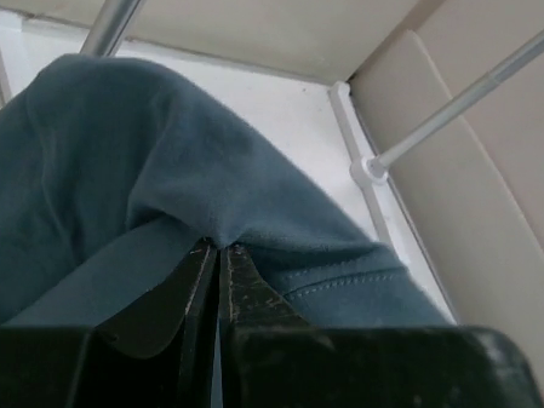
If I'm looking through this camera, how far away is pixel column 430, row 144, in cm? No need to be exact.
86 centimetres

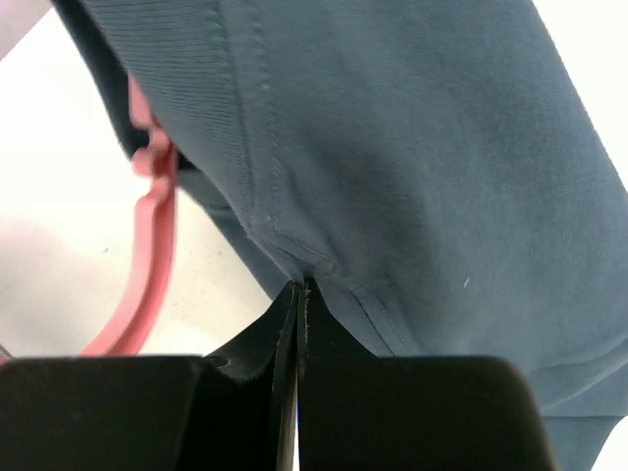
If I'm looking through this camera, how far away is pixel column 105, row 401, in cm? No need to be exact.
3 centimetres

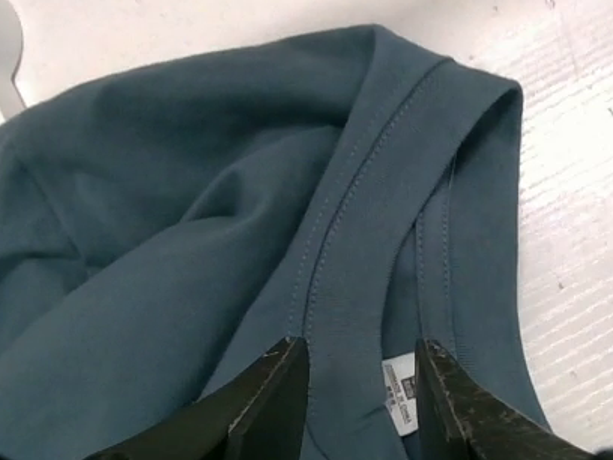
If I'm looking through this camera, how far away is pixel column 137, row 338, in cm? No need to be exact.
18 centimetres

